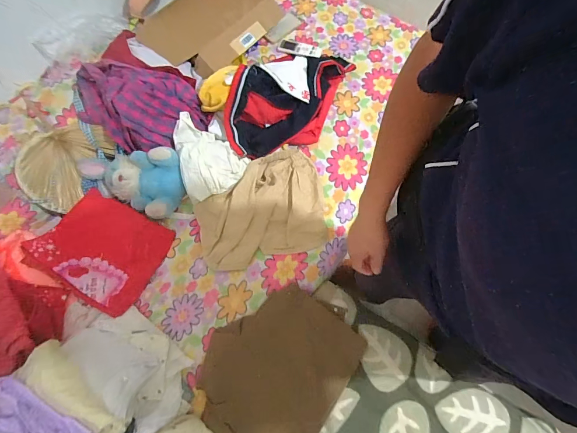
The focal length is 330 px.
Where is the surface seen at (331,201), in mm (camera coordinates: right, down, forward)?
(128, -46, 968)

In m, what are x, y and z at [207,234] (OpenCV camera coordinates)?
(-0.234, 0.053, 0.940)

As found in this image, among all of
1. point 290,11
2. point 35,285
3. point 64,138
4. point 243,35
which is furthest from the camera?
point 290,11

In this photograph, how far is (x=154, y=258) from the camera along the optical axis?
952mm

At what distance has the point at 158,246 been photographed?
0.963 meters

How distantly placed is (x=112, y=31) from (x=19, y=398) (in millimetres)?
1121

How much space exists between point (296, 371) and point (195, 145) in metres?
0.681

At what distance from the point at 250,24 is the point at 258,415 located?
1219 mm

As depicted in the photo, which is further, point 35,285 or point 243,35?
point 243,35

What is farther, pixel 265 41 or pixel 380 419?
pixel 265 41

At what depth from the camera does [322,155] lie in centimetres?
103.4

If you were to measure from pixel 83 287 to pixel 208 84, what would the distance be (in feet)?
2.186

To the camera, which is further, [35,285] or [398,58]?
[398,58]

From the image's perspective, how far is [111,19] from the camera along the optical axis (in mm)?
1124

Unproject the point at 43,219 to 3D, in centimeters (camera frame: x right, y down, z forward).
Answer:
(-73.3, 0.9, 97.3)

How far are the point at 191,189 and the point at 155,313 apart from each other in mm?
359

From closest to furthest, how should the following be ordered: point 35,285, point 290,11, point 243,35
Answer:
point 35,285
point 243,35
point 290,11

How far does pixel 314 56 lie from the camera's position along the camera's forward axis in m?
1.154

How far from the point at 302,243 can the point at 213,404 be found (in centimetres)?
45.8

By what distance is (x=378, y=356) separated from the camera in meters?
0.822

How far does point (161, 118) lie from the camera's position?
92.4cm

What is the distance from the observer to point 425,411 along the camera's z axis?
780 mm

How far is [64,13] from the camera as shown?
105.5 cm
